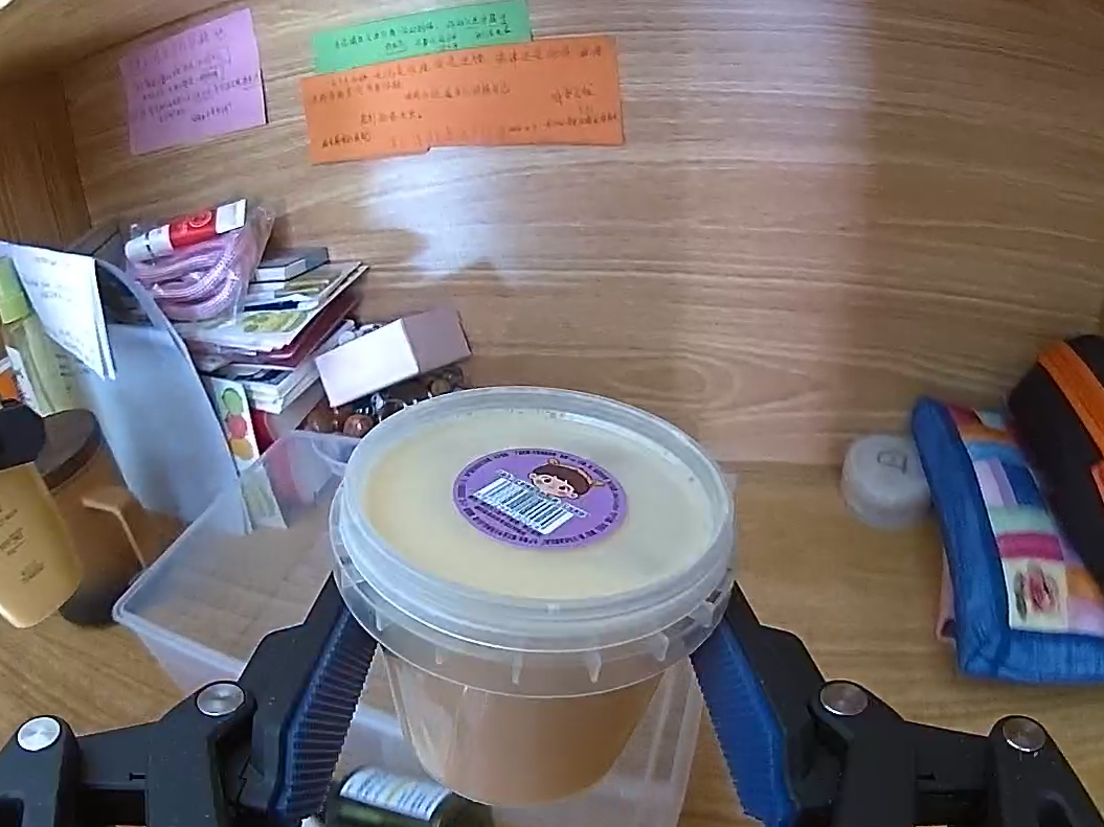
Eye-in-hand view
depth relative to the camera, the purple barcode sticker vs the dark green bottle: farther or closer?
closer

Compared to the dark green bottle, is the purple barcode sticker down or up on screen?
up

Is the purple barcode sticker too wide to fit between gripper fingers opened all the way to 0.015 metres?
yes

